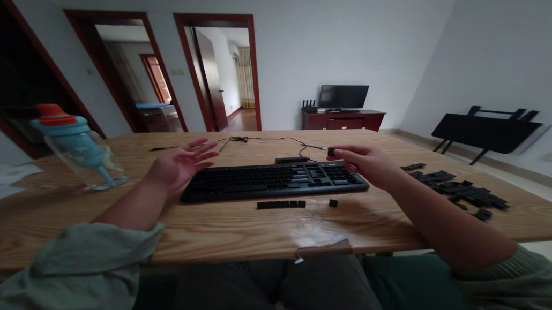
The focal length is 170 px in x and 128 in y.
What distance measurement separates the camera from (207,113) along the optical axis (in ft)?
8.674

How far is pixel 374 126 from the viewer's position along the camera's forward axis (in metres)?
2.427

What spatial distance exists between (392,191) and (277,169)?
26.0cm

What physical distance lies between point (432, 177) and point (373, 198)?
0.210m

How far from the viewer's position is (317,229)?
28.3 cm

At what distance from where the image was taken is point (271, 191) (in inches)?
14.78

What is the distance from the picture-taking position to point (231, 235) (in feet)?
0.915

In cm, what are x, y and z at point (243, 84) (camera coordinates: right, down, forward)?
(-108.7, -317.1, 559.0)

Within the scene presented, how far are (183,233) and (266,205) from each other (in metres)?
0.151

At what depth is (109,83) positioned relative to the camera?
221.6 cm

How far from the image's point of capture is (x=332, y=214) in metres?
0.316

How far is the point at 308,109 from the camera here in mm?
2439

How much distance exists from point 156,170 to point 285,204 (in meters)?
0.246

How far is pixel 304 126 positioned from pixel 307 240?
98.50 inches

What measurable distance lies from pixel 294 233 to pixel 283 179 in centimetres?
16.1

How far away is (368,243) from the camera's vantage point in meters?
0.258

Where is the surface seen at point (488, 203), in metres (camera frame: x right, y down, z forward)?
(0.440, 0.134, 0.332)

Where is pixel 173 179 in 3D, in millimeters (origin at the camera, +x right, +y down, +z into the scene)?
(-189, 60, 311)
